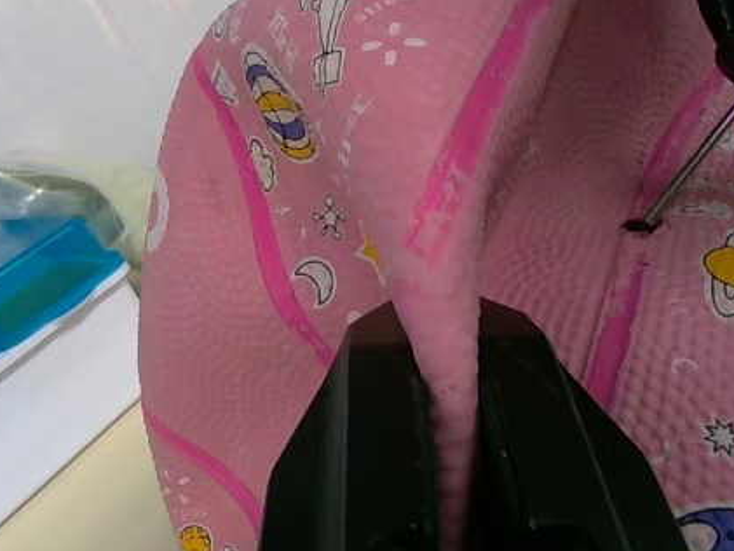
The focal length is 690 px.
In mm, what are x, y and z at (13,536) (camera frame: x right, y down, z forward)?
(-167, 123, 324)

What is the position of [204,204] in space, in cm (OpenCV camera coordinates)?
(-3.2, -1.4, 13.5)

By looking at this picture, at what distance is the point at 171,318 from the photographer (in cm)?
14.0

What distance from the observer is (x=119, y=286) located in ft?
1.199

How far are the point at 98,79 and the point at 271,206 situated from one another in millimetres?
598

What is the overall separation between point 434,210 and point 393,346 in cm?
1.6

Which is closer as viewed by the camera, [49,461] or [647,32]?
[647,32]

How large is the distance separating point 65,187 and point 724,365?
381mm

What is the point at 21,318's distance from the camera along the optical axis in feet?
1.091

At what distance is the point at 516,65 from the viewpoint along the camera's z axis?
0.296 ft

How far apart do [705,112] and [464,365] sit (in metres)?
0.095

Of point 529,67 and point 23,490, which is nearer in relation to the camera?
point 529,67

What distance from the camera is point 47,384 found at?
0.339 meters

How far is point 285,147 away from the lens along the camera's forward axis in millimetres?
121

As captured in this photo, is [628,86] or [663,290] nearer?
[663,290]

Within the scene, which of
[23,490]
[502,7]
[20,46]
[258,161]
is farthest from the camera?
[20,46]

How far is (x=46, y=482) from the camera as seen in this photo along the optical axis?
34.4 centimetres

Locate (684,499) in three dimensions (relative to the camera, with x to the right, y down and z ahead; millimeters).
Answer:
(39, 27, 85)

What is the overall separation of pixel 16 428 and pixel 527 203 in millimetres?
302

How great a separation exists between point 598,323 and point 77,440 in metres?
0.319

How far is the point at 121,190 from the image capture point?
1.342 feet

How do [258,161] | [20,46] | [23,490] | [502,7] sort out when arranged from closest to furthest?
[502,7]
[258,161]
[23,490]
[20,46]

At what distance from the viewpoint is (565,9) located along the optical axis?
10.2cm
